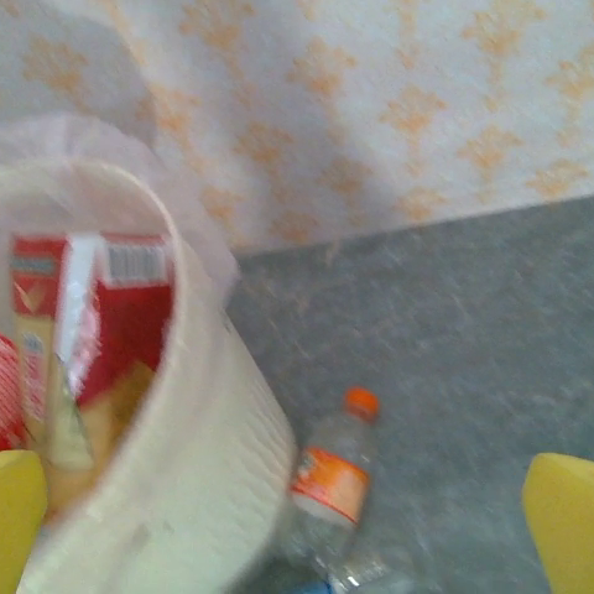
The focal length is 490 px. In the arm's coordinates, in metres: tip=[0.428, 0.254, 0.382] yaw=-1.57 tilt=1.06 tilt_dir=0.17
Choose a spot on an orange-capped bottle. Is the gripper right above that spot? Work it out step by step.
Orange-capped bottle: pixel (329, 488)
Where the gripper would land: (413, 578)
Offset right in the picture ≈ -0.054 m
Offset up in the picture ≈ 0.061 m
Picture right, in the arm's axes = (cos(yaw), sin(yaw)) = (cos(-1.57), sin(-1.57)) = (0.001, -1.000)
Picture up, in the arm's axes = (-sin(yaw), cos(yaw)) = (1.000, 0.001)
Move = offset right × picture right + offset up × picture up = -0.054 × (0.001, -1.000) + 0.061 × (1.000, 0.001) = (0.061, 0.054) m
Goal = tip + move = (0.428, 0.254) + (0.061, 0.054) = (0.489, 0.308) m
Length of the move = √(0.061² + 0.054²) = 0.081 m
Lined up (within 0.02 m)? 0.081 ≥ 0.02, so no
